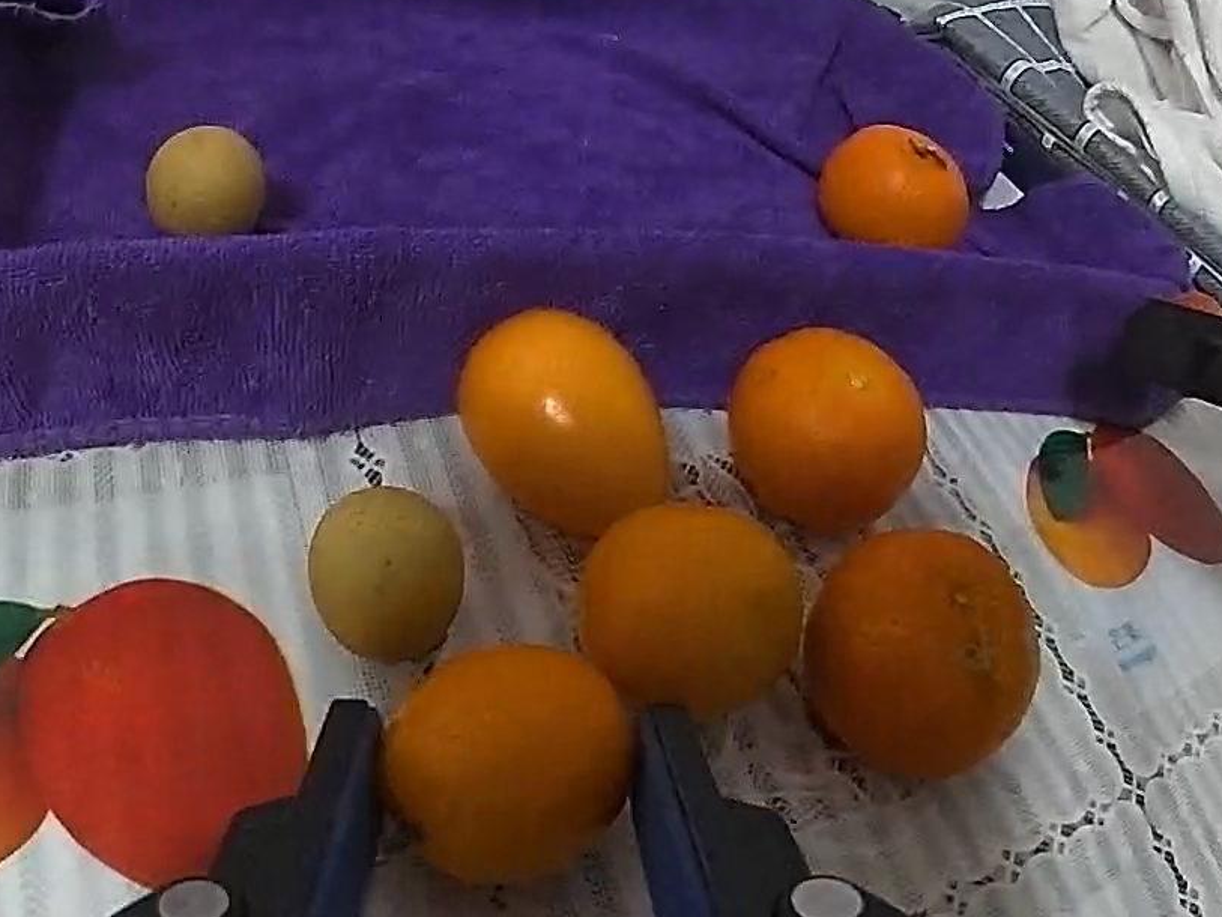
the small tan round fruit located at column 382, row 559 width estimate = 2.3 centimetres
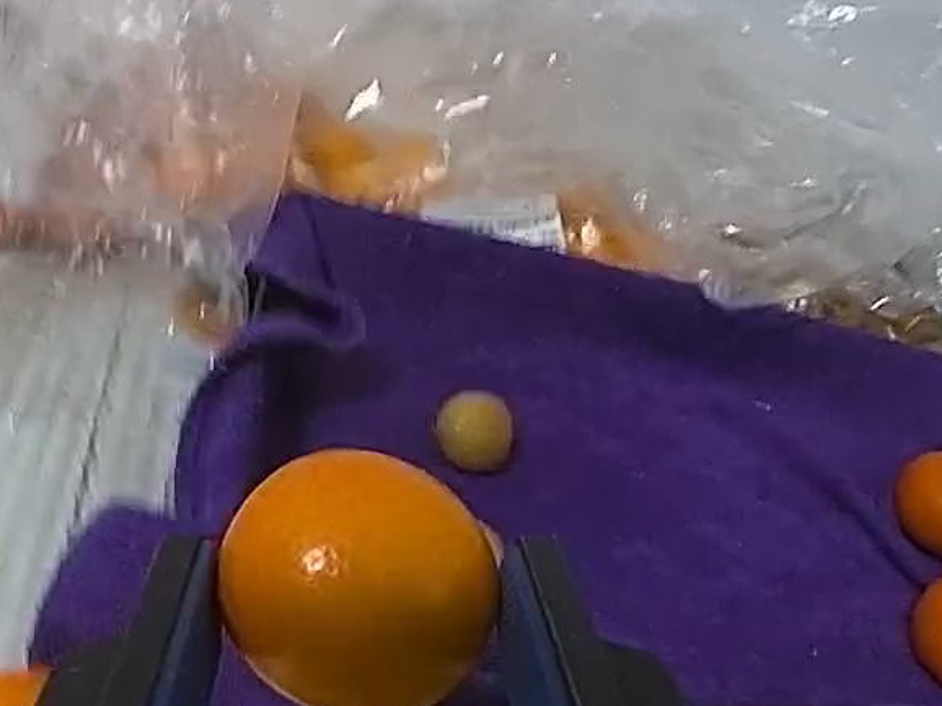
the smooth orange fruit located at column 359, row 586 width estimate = 3.2 centimetres
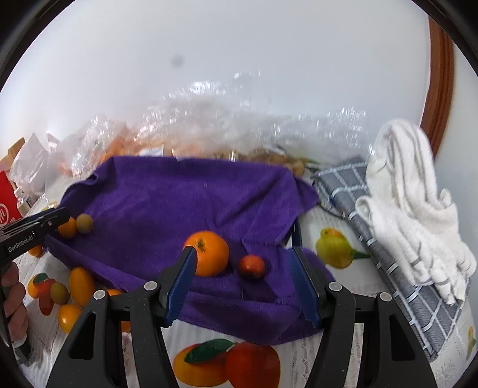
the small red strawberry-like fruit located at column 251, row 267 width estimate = 2.5 centimetres
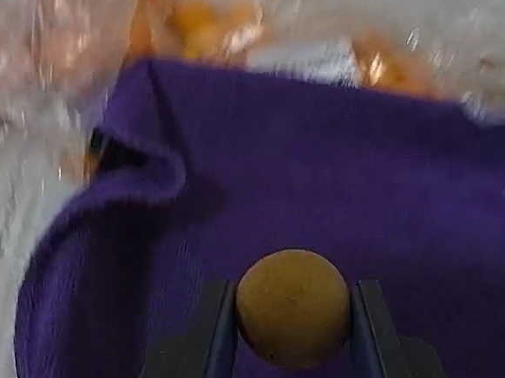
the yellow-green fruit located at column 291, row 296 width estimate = 2.4 centimetres
